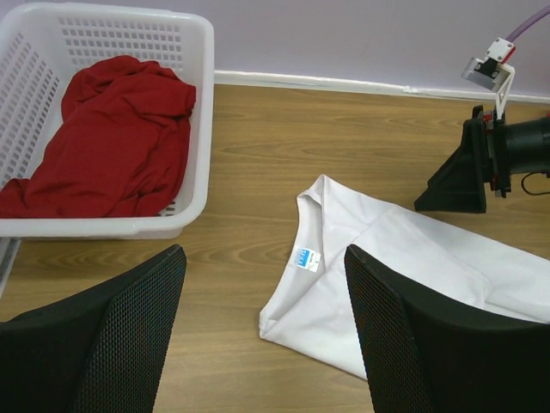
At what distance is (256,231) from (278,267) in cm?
5.6

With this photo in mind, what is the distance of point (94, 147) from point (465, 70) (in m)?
0.44

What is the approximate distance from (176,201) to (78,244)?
0.12 metres

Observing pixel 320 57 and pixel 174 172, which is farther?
pixel 320 57

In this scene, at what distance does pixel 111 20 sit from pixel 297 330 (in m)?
0.48

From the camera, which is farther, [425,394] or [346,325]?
[346,325]

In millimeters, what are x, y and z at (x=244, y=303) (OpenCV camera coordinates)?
(-38, 106, 387)

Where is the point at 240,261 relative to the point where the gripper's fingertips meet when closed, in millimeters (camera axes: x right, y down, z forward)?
(-39, 44, 262)

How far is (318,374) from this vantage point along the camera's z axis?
0.36 m

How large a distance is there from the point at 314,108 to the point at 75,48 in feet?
1.23

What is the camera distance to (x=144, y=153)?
0.43 meters

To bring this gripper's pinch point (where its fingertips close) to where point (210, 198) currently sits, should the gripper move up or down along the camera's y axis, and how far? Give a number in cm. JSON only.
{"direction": "up", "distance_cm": 3.5}

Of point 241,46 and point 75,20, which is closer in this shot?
point 75,20

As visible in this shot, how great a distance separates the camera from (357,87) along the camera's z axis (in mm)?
609

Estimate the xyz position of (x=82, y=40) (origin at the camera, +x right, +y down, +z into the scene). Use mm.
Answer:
(-283, -247, 482)

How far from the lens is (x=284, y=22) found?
51.8cm

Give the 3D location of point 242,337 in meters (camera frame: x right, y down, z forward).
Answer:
(-0.038, 0.139, 0.367)

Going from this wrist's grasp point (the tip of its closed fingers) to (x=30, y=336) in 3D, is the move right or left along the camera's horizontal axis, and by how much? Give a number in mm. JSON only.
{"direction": "left", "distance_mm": 37}

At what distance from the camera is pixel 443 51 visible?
0.57 meters

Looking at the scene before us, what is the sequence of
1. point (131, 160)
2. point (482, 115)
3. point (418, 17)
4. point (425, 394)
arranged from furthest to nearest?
point (418, 17) → point (131, 160) → point (482, 115) → point (425, 394)

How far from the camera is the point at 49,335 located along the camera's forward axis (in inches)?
2.46

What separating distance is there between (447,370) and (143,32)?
22.01 inches

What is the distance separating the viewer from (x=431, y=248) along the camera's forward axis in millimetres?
445

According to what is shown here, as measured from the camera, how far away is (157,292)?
11.7cm

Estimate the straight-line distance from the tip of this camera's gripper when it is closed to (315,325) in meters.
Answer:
0.25

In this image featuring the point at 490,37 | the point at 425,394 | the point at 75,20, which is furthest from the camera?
the point at 490,37

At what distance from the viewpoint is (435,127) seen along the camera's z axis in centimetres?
57.7
